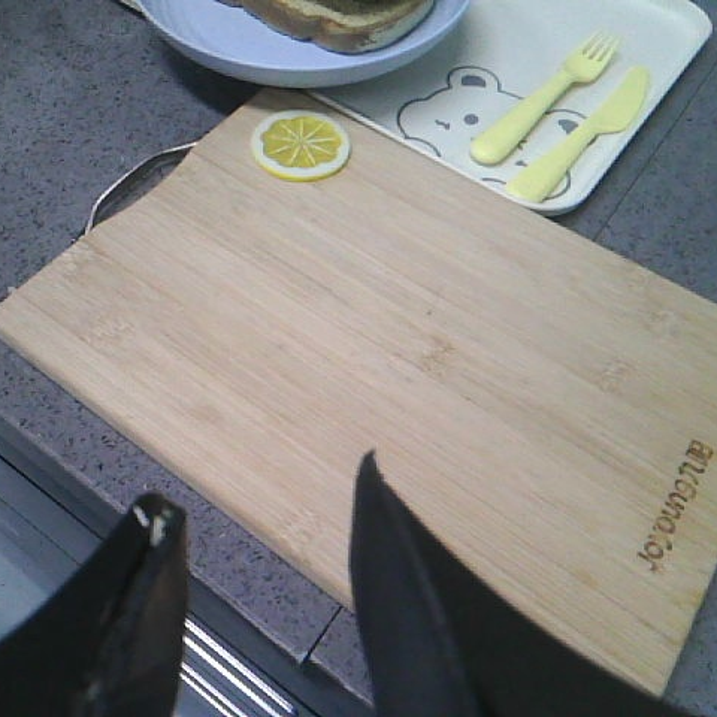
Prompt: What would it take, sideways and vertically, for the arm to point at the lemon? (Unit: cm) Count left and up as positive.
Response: (-2.4, 2.7)

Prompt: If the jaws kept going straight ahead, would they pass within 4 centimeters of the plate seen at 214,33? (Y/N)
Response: N.

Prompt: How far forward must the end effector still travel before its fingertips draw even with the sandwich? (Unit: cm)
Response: 40.2

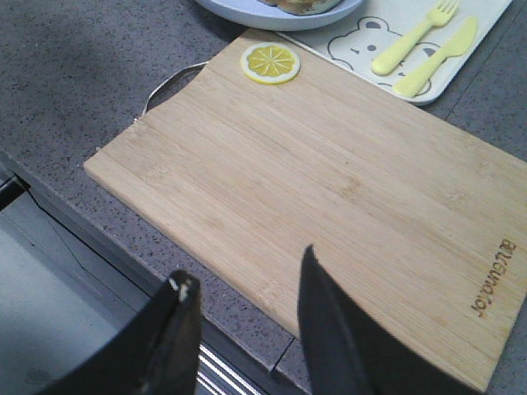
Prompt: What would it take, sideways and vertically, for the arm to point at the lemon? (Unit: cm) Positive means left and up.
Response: (-2.4, 2.7)

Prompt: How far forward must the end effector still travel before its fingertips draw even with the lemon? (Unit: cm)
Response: 34.8

